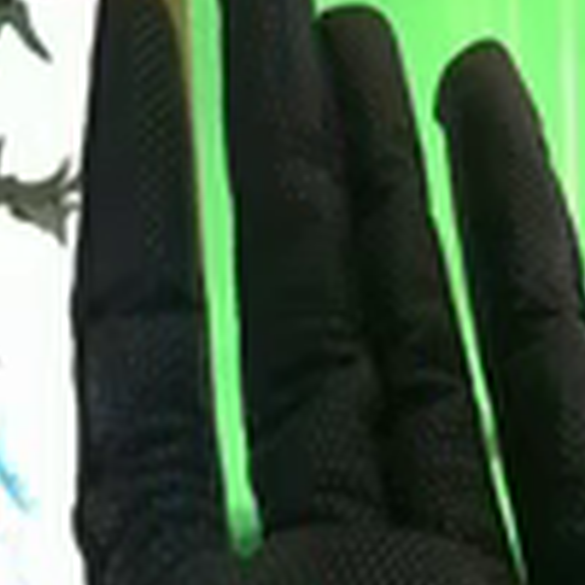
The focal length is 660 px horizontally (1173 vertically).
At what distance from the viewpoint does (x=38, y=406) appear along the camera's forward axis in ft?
0.934

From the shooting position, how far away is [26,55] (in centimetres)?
27.8

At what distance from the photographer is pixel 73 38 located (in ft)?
1.021

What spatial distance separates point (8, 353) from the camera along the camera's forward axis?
0.886ft

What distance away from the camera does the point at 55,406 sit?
0.295 m

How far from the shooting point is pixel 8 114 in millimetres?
269

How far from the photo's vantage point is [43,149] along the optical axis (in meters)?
0.290
